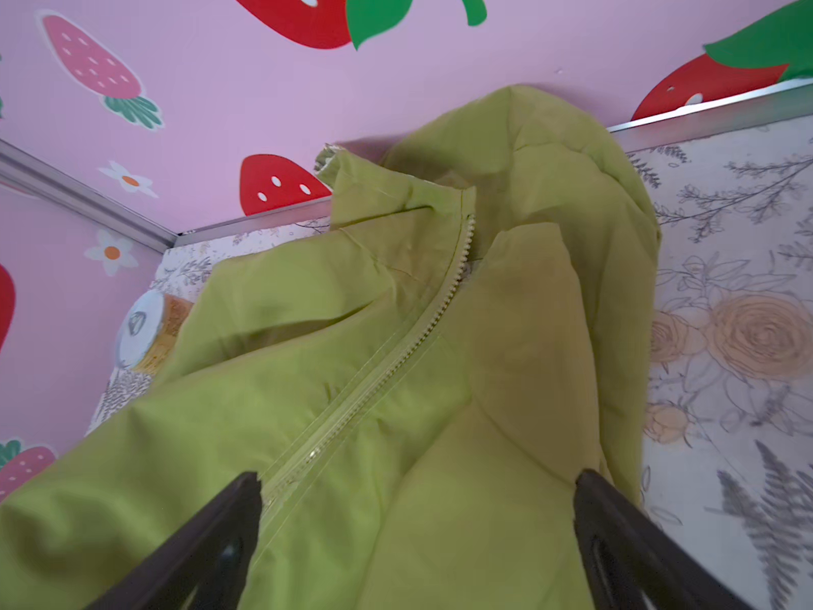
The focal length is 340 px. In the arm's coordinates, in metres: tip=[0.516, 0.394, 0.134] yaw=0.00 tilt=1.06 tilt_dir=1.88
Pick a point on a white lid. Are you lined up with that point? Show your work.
White lid: pixel (144, 318)
Spot straight below the gripper: (514, 498)
Gap right in the image ≈ -0.313 m
Gap up in the image ≈ 0.143 m
Image right, in the arm's axes = (cos(yaw), sin(yaw)) = (cos(0.00), sin(0.00)) = (1.000, 0.000)
Image up, in the arm's axes = (-sin(yaw), cos(yaw)) = (0.000, 1.000)
Move = gap right * image right + gap up * image up = -0.313 * (1.000, 0.000) + 0.143 * (0.000, 1.000) = (-0.313, 0.143) m
New position = tip + move = (0.516, 0.394) + (-0.313, 0.143) = (0.203, 0.537) m
Length of the move = sqrt((-0.313)^2 + 0.143^2) = 0.344 m
Lined up (within 0.02 m)? 0.344 >= 0.02, so no
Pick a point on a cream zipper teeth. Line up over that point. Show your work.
Cream zipper teeth: pixel (273, 490)
Spot straight below the gripper: (514, 498)
Gap right in the image ≈ -0.109 m
Gap up in the image ≈ 0.004 m
Image right, in the arm's axes = (cos(yaw), sin(yaw)) = (cos(0.00), sin(0.00)) = (1.000, 0.000)
Image up, in the arm's axes = (-sin(yaw), cos(yaw)) = (0.000, 1.000)
Move = gap right * image right + gap up * image up = -0.109 * (1.000, 0.000) + 0.004 * (0.000, 1.000) = (-0.109, 0.004) m
New position = tip + move = (0.516, 0.394) + (-0.109, 0.004) = (0.407, 0.398) m
Length of the move = sqrt((-0.109)^2 + 0.004^2) = 0.109 m
Already lined up (within 0.02 m)? 0.109 >= 0.02, so no
